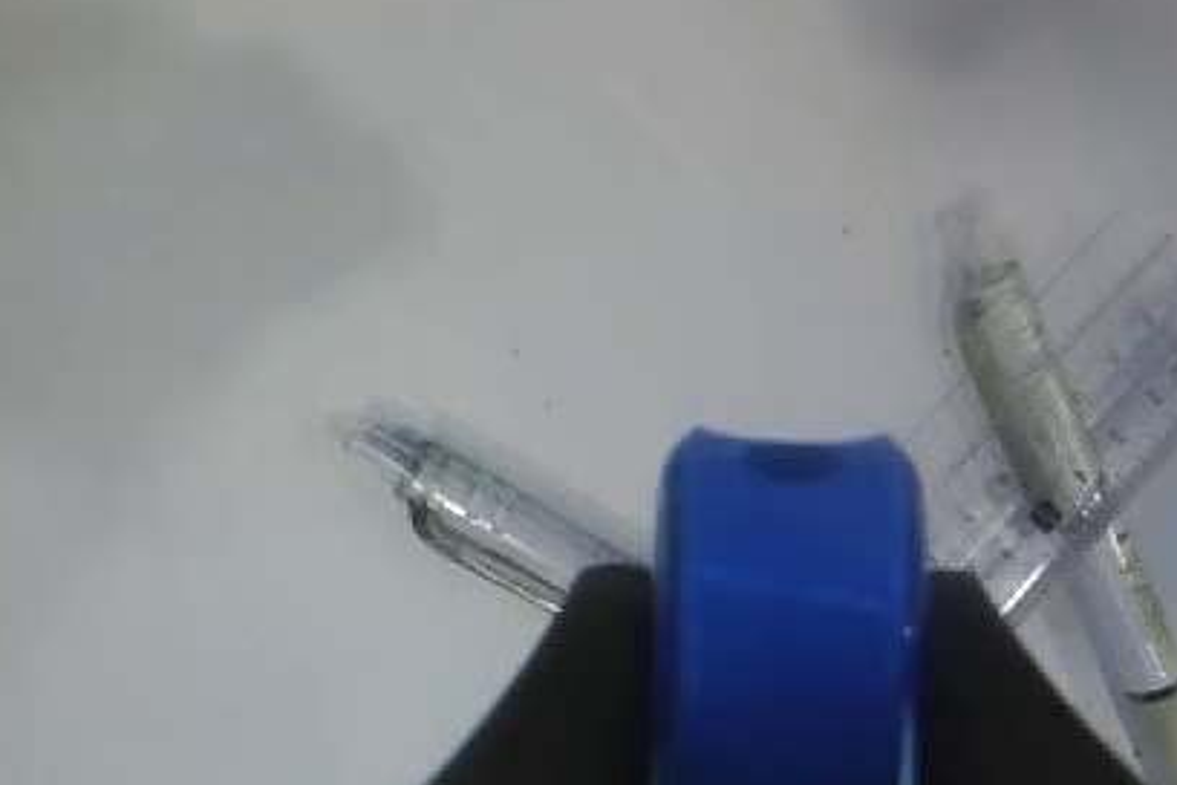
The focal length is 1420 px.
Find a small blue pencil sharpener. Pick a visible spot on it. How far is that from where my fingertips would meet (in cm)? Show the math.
Where the fingertips would meet: at (778, 675), depth ≈ 12.0 cm
Small blue pencil sharpener: at (791, 544), depth ≈ 9.7 cm
Forward = object depth − fingertip depth = 9.7 − 12.0 = -2.3 cm
Right of the fingertips ≈ 0.0 cm
Down from the fingertips ≈ -1.5 cm
Distance = √(forward² + right² + down²) = √((-2.3)² + 0.0² + (-1.5)²) = 2.7 cm
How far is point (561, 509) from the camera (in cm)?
25.6
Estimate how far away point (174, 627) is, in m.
0.247
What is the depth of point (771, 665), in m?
0.094
